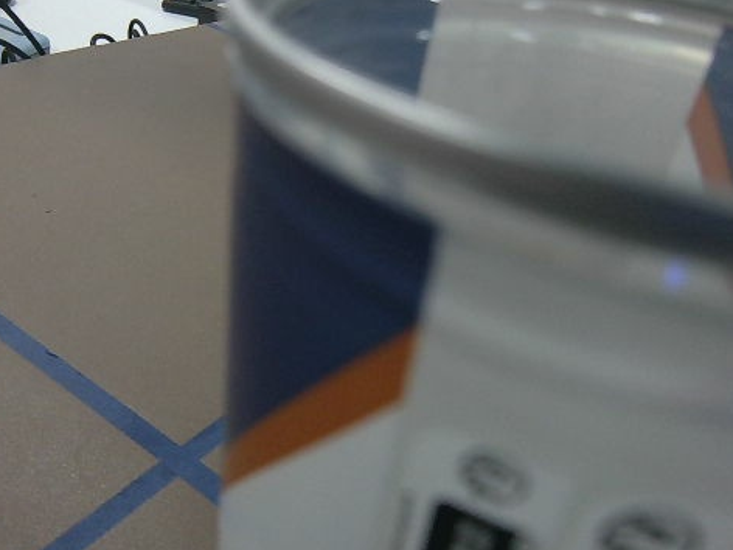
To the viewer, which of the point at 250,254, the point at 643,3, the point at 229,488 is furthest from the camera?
the point at 643,3

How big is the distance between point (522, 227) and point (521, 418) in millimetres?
25

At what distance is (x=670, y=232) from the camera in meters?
0.094

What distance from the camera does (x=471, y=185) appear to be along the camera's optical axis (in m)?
0.096

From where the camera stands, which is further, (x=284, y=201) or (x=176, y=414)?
(x=176, y=414)

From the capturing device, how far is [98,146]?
1.568 feet

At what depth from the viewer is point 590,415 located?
9.4 centimetres

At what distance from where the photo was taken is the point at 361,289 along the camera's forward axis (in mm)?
102

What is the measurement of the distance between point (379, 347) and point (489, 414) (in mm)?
17

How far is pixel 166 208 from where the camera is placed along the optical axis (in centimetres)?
42.6

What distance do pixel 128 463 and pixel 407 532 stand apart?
0.199 m

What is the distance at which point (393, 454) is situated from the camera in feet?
0.336

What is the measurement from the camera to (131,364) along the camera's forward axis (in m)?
0.318

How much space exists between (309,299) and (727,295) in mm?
56

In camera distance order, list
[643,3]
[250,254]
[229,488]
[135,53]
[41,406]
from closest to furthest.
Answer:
[250,254], [229,488], [643,3], [41,406], [135,53]

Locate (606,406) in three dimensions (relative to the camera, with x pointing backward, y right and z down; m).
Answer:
(-0.094, 0.031, 0.017)

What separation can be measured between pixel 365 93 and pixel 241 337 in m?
0.048

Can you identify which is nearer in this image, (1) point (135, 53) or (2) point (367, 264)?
(2) point (367, 264)

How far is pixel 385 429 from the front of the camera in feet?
0.336

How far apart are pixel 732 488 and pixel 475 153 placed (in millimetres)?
55

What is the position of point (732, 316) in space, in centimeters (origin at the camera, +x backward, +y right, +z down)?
(-9.2, 4.6, 0.5)

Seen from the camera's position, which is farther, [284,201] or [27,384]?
[27,384]

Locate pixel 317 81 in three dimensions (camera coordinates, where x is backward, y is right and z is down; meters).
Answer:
(-0.101, -0.007, -0.027)
